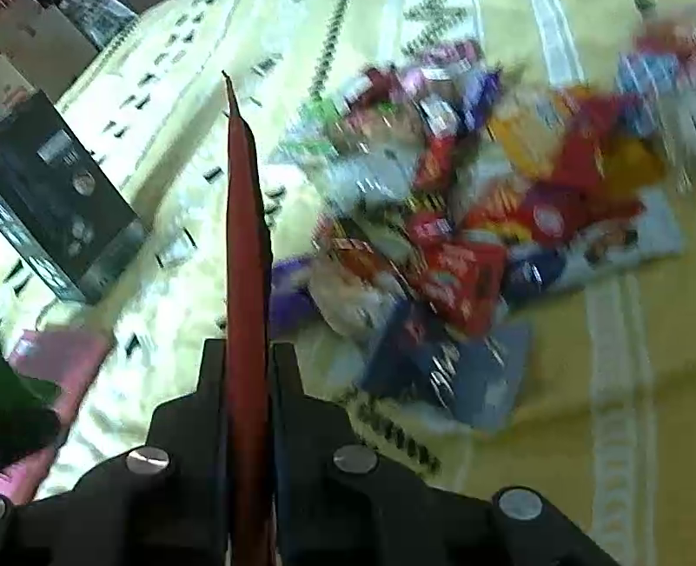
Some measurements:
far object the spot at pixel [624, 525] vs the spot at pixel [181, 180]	The spot at pixel [181, 180]
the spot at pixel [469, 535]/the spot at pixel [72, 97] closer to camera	The spot at pixel [469, 535]
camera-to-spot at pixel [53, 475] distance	33.0 cm
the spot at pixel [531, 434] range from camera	21.3 cm
